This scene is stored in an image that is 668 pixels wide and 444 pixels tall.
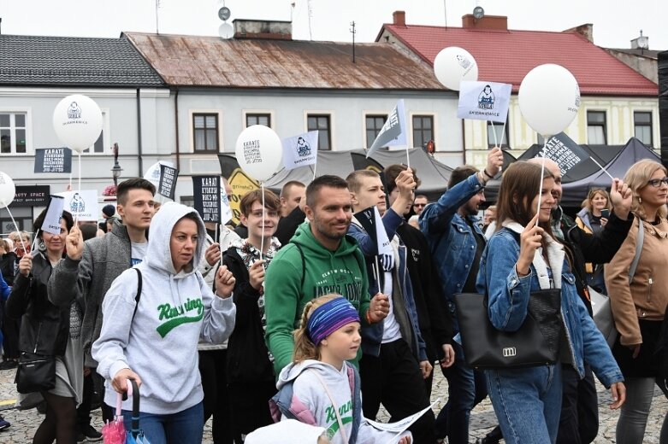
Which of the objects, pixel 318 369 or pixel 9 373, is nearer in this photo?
pixel 318 369

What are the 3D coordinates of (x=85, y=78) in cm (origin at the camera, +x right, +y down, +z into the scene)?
(-892, -514, 3014)

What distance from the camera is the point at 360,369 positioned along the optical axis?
4.75 meters

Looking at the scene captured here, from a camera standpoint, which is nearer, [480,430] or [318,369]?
[318,369]

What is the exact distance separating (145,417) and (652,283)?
121 inches

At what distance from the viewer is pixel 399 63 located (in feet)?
118

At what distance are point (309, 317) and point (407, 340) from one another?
1.35 m

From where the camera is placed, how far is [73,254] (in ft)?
16.0

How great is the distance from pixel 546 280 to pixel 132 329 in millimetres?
2003

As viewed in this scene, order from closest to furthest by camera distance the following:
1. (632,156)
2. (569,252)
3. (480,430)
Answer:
(569,252) < (480,430) < (632,156)

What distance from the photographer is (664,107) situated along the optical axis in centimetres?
610

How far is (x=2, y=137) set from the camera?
29625mm

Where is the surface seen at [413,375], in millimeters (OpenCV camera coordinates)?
(462, 892, 4887)

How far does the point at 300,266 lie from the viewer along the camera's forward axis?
423 cm

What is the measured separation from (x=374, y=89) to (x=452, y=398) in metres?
27.7

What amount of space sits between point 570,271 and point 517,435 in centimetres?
86

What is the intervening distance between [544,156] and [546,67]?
755 millimetres

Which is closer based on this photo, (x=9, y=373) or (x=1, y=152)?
(x=9, y=373)

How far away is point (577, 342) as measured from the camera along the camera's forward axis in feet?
13.3

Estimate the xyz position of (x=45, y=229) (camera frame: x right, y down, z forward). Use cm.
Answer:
(-197, 5, 575)

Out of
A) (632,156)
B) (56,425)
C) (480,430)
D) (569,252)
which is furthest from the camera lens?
(632,156)

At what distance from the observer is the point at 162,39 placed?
3441 centimetres

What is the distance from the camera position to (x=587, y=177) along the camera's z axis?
15117 millimetres
